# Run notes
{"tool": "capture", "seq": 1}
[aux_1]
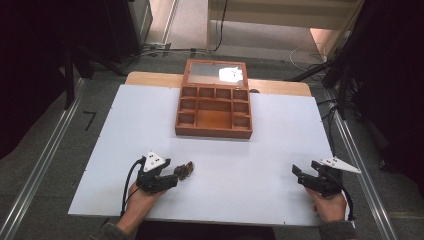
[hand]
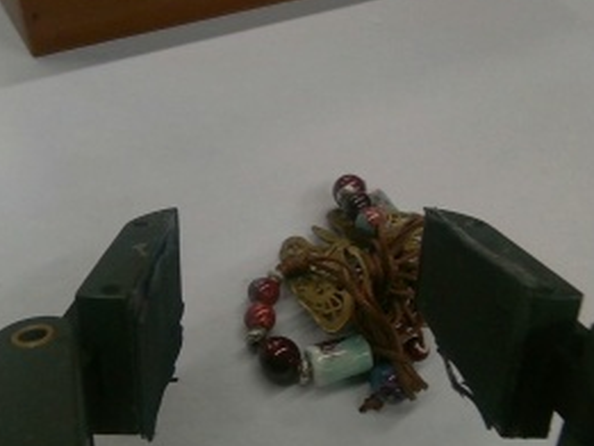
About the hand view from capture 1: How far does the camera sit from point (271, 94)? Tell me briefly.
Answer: Looks like 18.5 cm.
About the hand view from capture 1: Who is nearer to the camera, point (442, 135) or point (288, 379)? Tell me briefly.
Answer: Point (288, 379) is closer to the camera.
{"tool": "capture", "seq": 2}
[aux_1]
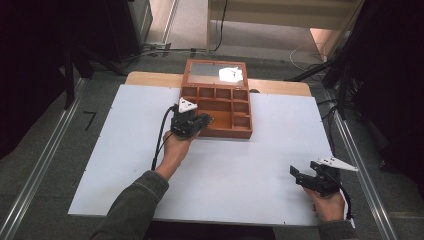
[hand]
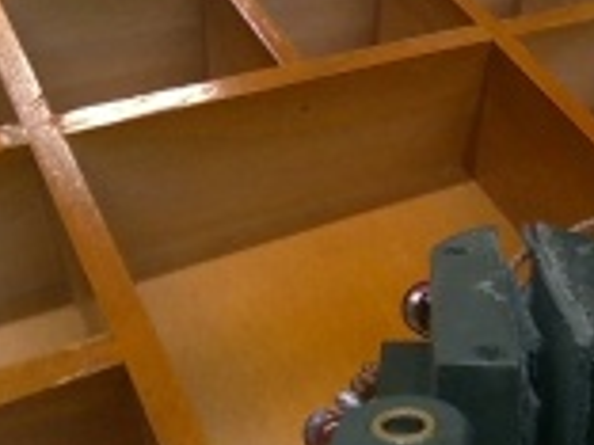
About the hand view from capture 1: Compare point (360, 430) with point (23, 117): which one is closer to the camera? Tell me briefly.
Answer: Point (360, 430).
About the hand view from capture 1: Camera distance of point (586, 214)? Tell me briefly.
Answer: I'd say 18.0 cm.
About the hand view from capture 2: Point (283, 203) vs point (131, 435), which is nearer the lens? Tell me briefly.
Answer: Point (131, 435), it seems.
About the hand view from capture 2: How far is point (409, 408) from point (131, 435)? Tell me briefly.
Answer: They're about 11.1 cm apart.
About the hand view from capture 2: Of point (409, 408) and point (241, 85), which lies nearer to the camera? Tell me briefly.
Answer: Point (409, 408), by the look of it.
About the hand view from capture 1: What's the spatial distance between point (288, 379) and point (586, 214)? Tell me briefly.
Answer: Best guess: 12.4 cm.
